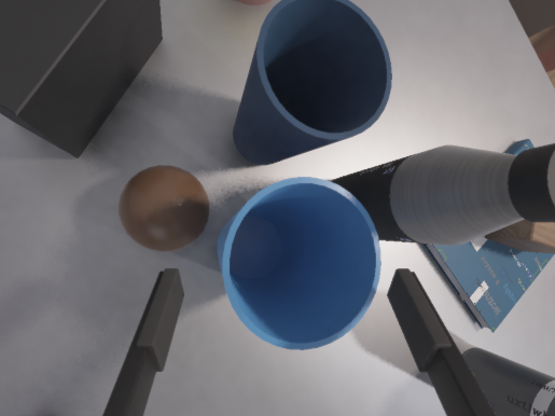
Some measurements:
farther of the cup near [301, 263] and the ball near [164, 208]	the cup
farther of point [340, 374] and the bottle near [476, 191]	point [340, 374]
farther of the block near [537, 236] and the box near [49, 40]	the block
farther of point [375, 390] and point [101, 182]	point [375, 390]
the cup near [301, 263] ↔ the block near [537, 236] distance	21.6 centimetres
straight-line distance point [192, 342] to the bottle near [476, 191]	20.5 centimetres
